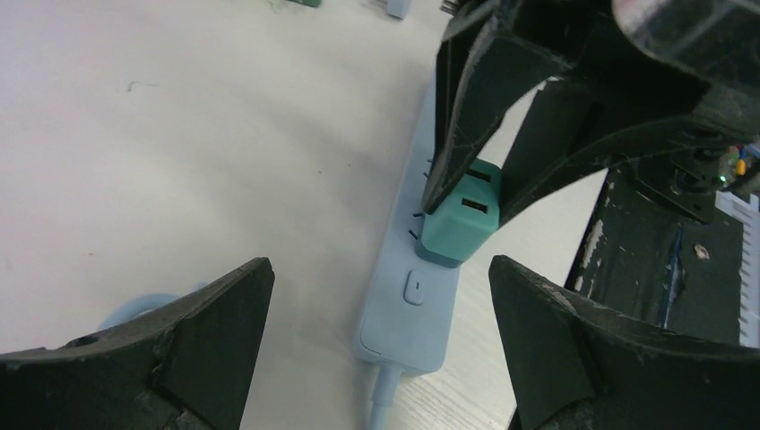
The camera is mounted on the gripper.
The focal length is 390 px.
From the jaws, how far left or right is the teal plug at <457, 227>? Measure in centimetres. A rough figure will do. Number only. Use signs: + is right.
3
Can you tell how far the light-blue power strip at <404, 322> is from the camera? Measure in centimetres. A rough figure will do. Number only.
19
How far should the hand move laterally to line up with the light-blue power strip at <404, 322>? Measure in centimetres. A rough figure will do. Number only. Use signs: + is right.
1
Along the viewing direction, how far away is the teal plug at <457, 227>? Measure in centimetres. A rough figure will do. Number only.
17
